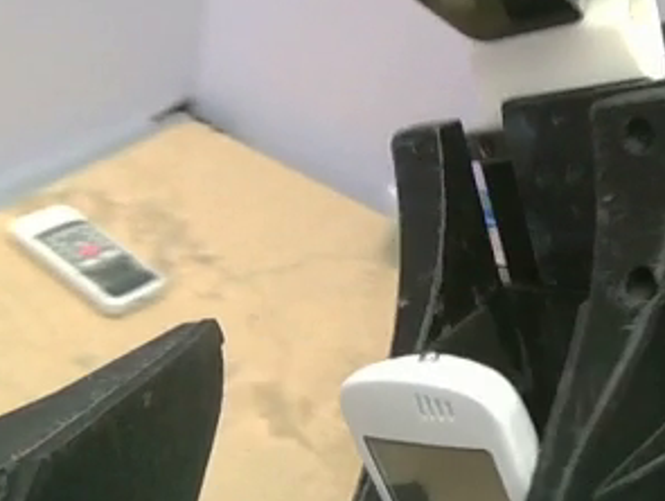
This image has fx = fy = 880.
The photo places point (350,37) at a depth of 0.904 m.
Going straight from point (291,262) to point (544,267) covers 0.605 m.
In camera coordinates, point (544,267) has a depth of 0.232 m.
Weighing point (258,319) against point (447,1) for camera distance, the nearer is point (447,1).
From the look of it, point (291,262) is 0.829 m from the camera.
